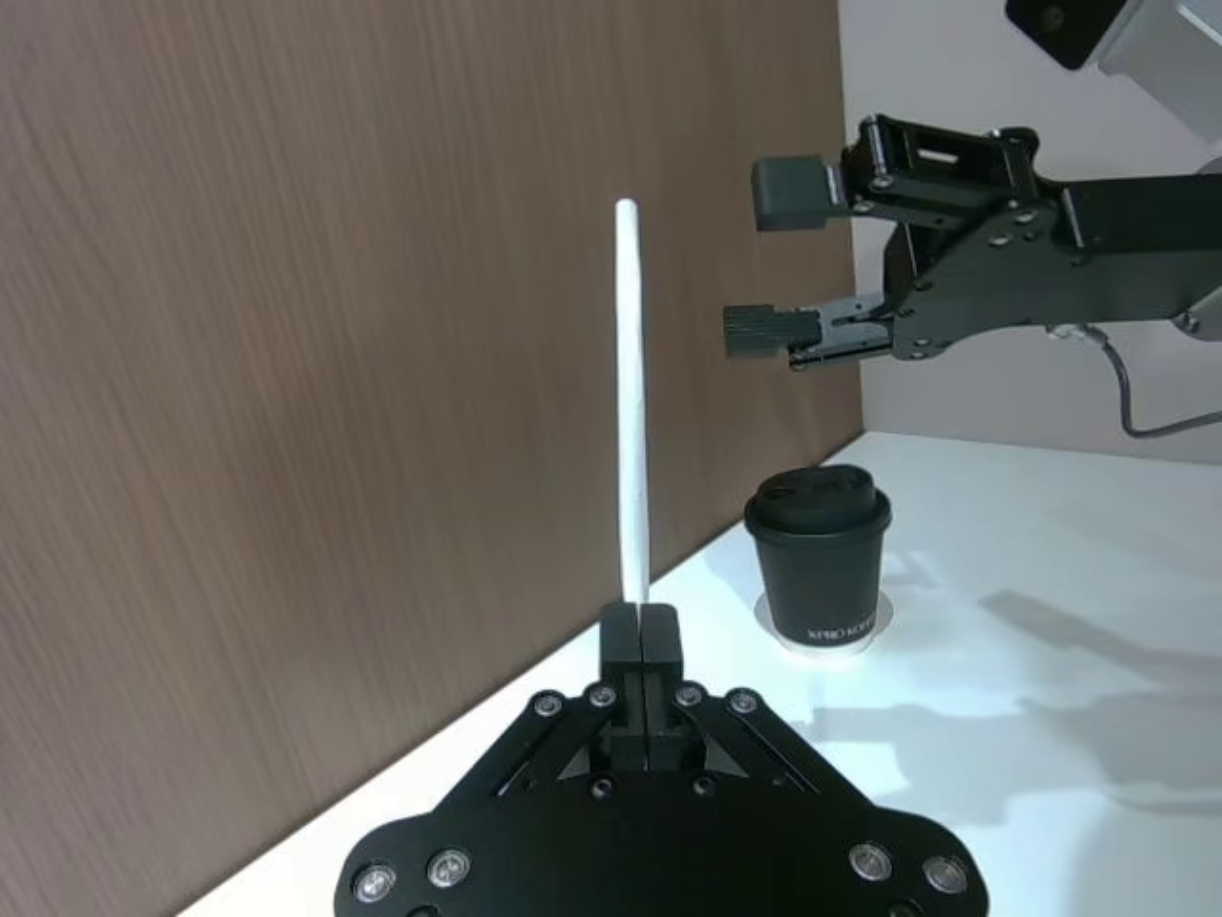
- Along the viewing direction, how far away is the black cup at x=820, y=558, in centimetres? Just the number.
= 43.3
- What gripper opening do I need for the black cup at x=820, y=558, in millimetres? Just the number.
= 73
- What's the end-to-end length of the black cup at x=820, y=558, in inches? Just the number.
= 4.4
